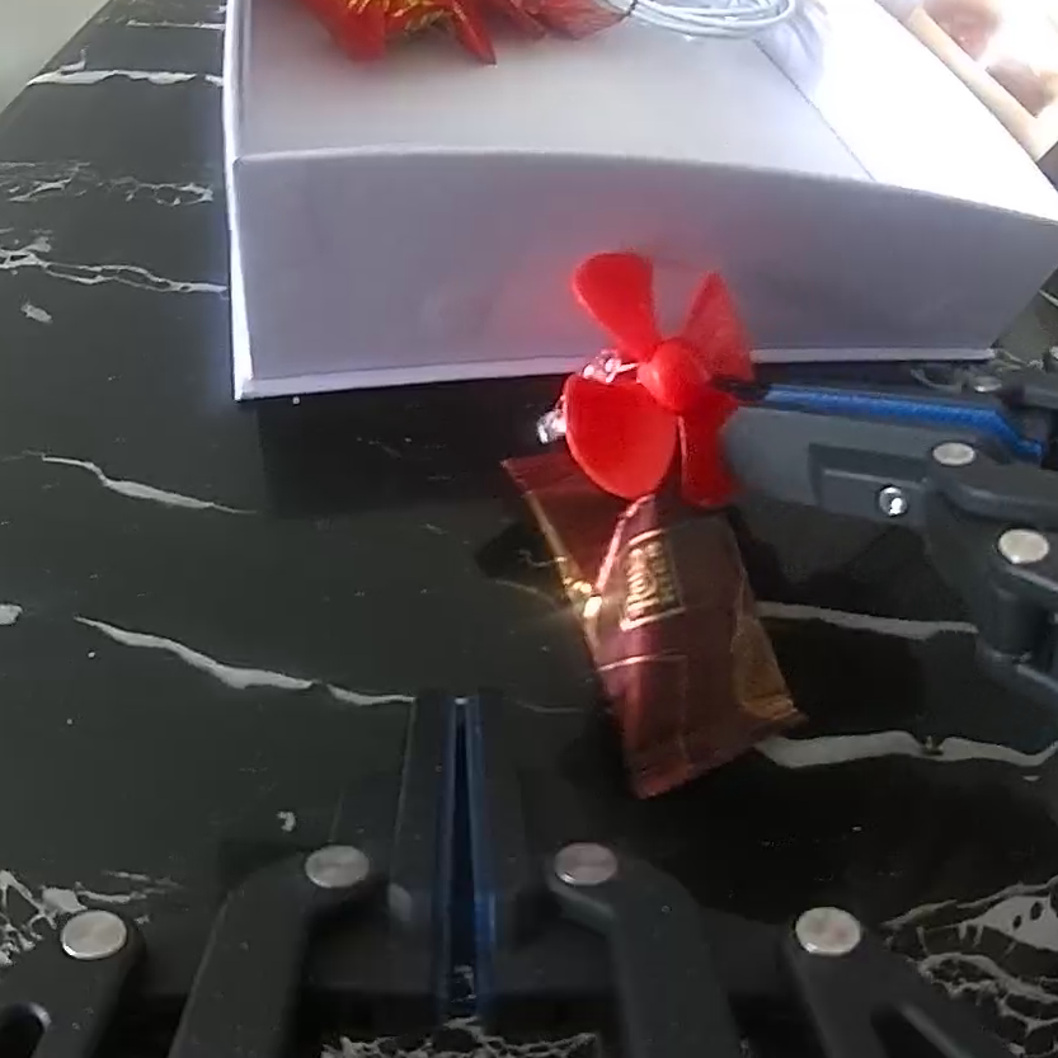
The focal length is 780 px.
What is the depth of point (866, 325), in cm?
18.0
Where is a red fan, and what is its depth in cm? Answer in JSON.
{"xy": [628, 418], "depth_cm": 13.6}
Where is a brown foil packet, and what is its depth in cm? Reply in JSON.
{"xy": [657, 583], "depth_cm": 13.1}
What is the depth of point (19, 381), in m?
0.154
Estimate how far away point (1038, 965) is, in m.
0.114
